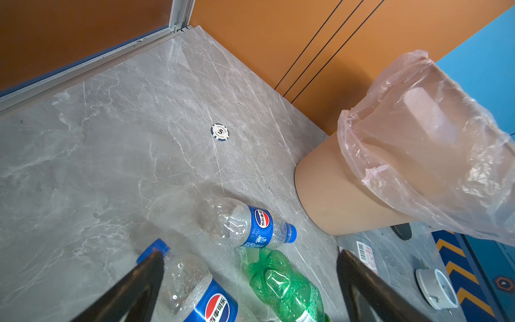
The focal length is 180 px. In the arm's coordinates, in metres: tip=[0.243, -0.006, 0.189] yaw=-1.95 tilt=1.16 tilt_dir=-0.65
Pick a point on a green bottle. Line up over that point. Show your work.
Green bottle: at (281, 286)
Going straight down, the gripper lands at: (183, 279)
Gap right in the picture ≈ 0.118 m
Gap up in the picture ≈ -0.006 m
Picture right, in the arm's axes = (cos(yaw), sin(yaw)) = (cos(-1.95), sin(-1.95)) = (-0.370, -0.929)
Picture up, in the arm's axes = (-sin(yaw), cos(yaw)) = (0.929, -0.370)
Move = gap right * picture right + gap up * picture up = 0.118 * (-0.370, -0.929) + (-0.006) * (0.929, -0.370) = (-0.049, -0.107) m
Target = tip + move = (0.243, -0.006) + (-0.049, -0.107) = (0.194, -0.113) m
Length of the move = sqrt((-0.049)^2 + (-0.107)^2) = 0.118 m
Lined up already (within 0.02 m)? 0.118 >= 0.02, so no
